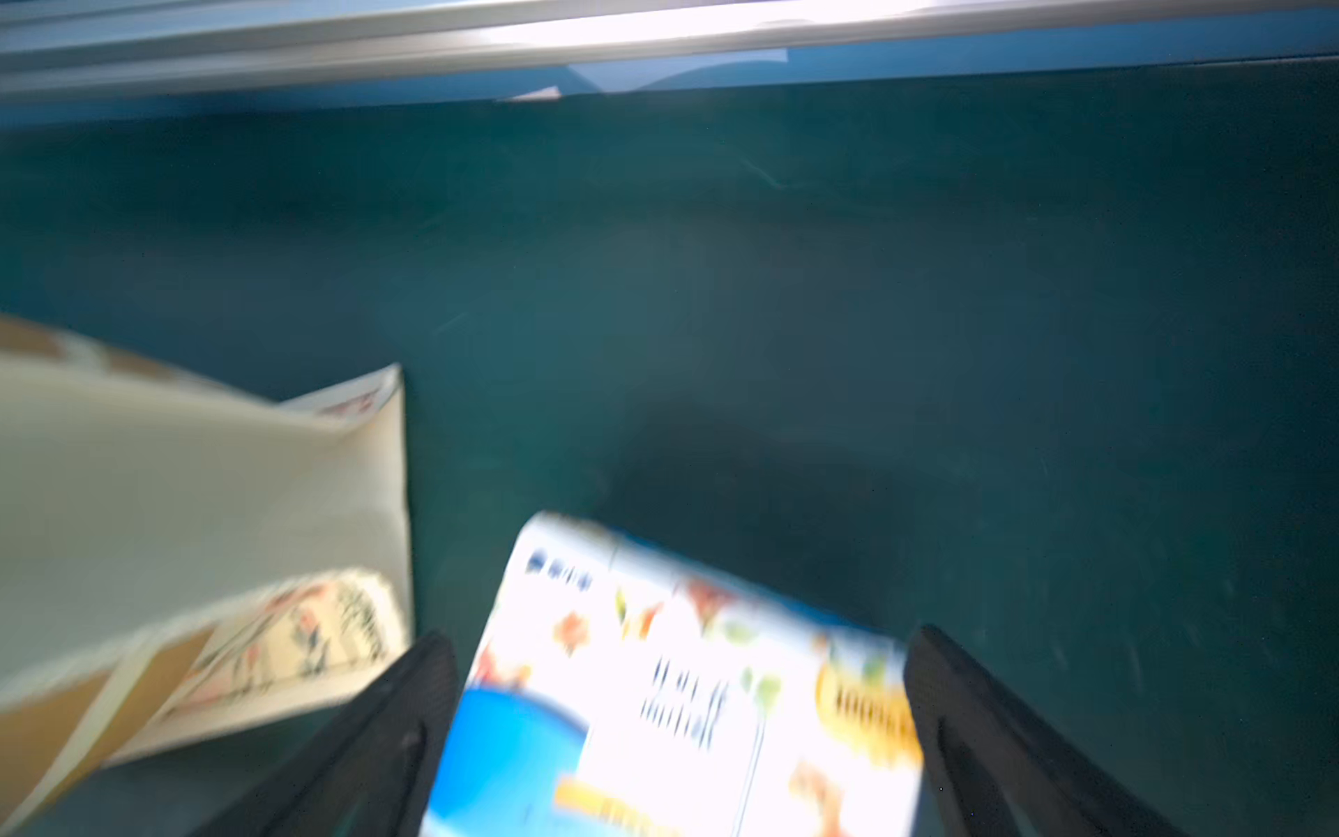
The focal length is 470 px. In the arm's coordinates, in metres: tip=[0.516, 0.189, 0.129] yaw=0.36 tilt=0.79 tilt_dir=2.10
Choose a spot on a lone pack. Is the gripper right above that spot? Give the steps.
Lone pack: pixel (674, 688)
Spot straight below the gripper: (697, 632)
Offset right in the image: about -0.007 m
Offset up in the image: about -0.015 m
Image right, in the arm's axes = (cos(yaw), sin(yaw)) = (cos(0.36), sin(0.36)) = (0.936, 0.352)
Image up, in the arm's axes = (-sin(yaw), cos(yaw)) = (-0.352, 0.936)
Move = offset right * image right + offset up * image up = -0.007 * (0.936, 0.352) + (-0.015) * (-0.352, 0.936) = (-0.001, -0.017) m
Target = tip + move = (0.516, 0.189) + (-0.001, -0.017) = (0.515, 0.172) m
Length of the move = sqrt((-0.001)^2 + (-0.017)^2) = 0.017 m
Lined up (within 0.02 m)? 0.017 < 0.02, so yes
